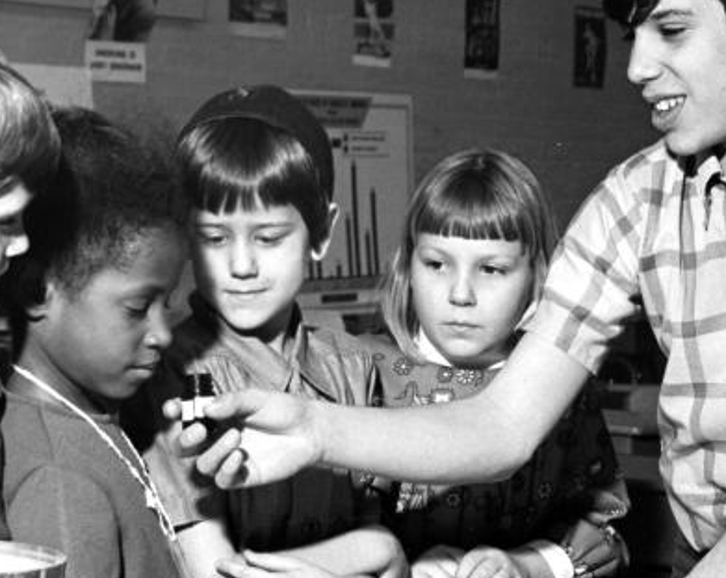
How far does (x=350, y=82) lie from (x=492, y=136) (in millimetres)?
706

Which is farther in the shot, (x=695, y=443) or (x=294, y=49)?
(x=294, y=49)

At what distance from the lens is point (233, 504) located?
232 centimetres

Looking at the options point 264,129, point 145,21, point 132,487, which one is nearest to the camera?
point 132,487

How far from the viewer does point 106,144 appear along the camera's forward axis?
2.25 m

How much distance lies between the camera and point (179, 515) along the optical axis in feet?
7.41

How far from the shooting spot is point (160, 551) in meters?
2.12

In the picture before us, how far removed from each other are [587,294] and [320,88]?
267 centimetres

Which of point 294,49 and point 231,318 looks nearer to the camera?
point 231,318

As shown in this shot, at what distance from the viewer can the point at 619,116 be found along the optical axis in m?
6.10

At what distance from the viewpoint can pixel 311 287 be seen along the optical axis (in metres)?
4.81

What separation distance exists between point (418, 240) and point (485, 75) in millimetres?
2810

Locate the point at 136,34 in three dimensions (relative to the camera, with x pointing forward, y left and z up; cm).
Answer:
(436, 56, 63)

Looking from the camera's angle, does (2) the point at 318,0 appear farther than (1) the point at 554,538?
Yes

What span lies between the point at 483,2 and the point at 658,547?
7.89 ft

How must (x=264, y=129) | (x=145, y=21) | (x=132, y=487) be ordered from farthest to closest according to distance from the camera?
(x=145, y=21) > (x=264, y=129) > (x=132, y=487)

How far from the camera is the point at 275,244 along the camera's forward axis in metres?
2.47

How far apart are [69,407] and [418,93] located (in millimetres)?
3290

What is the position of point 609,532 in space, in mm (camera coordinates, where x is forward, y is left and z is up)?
(2666, -376, -371)

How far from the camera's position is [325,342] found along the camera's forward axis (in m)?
2.64

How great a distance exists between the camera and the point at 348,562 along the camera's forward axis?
2263 mm

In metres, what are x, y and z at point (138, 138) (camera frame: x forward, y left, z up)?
(2.30, 0.29, 0.20)

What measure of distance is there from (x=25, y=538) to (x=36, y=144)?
45cm
